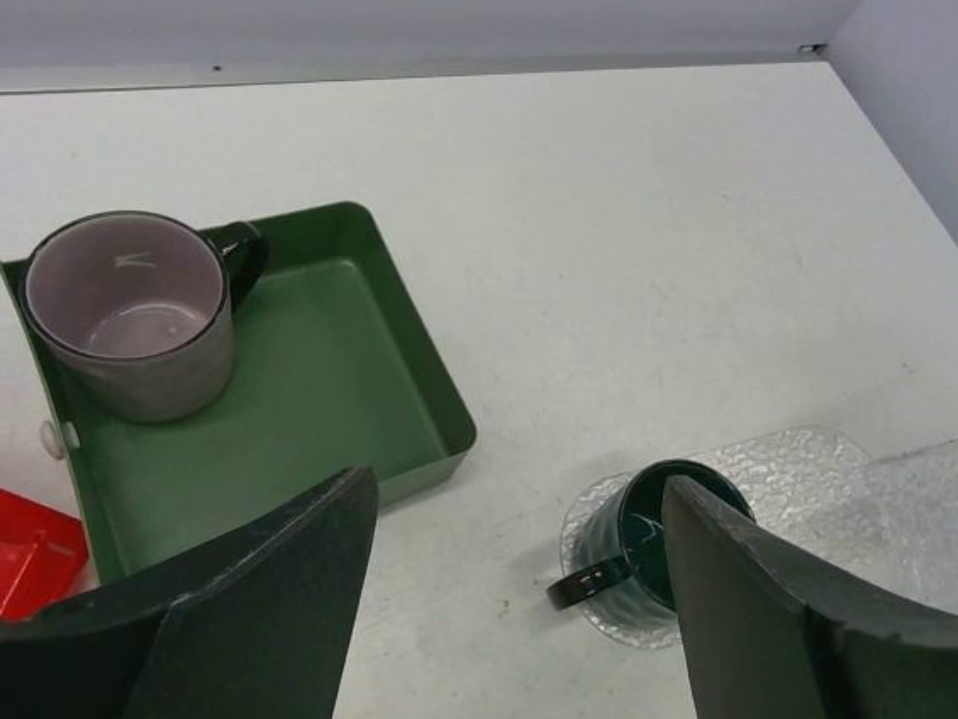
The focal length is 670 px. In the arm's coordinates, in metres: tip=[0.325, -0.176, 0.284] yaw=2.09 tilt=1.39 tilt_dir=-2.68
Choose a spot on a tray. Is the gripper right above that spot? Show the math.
Tray: at (341, 382)
Where the gripper would land: (379, 651)
Gap right in the picture ≈ -0.046 m
Gap up in the picture ≈ 0.161 m
Picture right, in the arm's axes = (cos(yaw), sin(yaw)) = (cos(2.09), sin(2.09)) = (-0.496, 0.868)
Picture up, in the arm's axes = (-sin(yaw), cos(yaw)) = (-0.868, -0.496)
Move = gap right × picture right + gap up × picture up = -0.046 × (-0.496, 0.868) + 0.161 × (-0.868, -0.496) = (-0.117, -0.120) m
Target = tip + move = (0.325, -0.176) + (-0.117, -0.120) = (0.208, -0.296) m
Length of the move = √((-0.117)² + (-0.120)²) = 0.168 m
Lined up (within 0.02 m)? 0.168 ≥ 0.02, so no
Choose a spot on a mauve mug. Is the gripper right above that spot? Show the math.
Mauve mug: at (129, 294)
Where the gripper would land: (379, 651)
Gap right in the picture ≈ -0.172 m
Gap up in the picture ≈ 0.182 m
Picture right, in the arm's axes = (cos(yaw), sin(yaw)) = (cos(2.09), sin(2.09)) = (-0.496, 0.868)
Picture up, in the arm's axes = (-sin(yaw), cos(yaw)) = (-0.868, -0.496)
Move = gap right × picture right + gap up × picture up = -0.172 × (-0.496, 0.868) + 0.182 × (-0.868, -0.496) = (-0.073, -0.240) m
Target = tip + move = (0.325, -0.176) + (-0.073, -0.240) = (0.252, -0.416) m
Length of the move = √((-0.073)² + (-0.240)²) = 0.251 m
Lined up (within 0.02 m)? 0.251 ≥ 0.02, so no
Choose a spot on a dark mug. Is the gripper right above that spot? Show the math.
Dark mug: at (619, 546)
Where the gripper would land: (379, 651)
Gap right in the picture ≈ 0.108 m
Gap up in the picture ≈ 0.049 m
Picture right, in the arm's axes = (cos(yaw), sin(yaw)) = (cos(2.09), sin(2.09)) = (-0.496, 0.868)
Picture up, in the arm's axes = (-sin(yaw), cos(yaw)) = (-0.868, -0.496)
Move = gap right × picture right + gap up × picture up = 0.108 × (-0.496, 0.868) + 0.049 × (-0.868, -0.496) = (-0.096, 0.069) m
Target = tip + move = (0.325, -0.176) + (-0.096, 0.069) = (0.229, -0.107) m
Length of the move = √((-0.096)² + 0.069²) = 0.118 m
Lined up (within 0.02 m)? 0.118 ≥ 0.02, so no
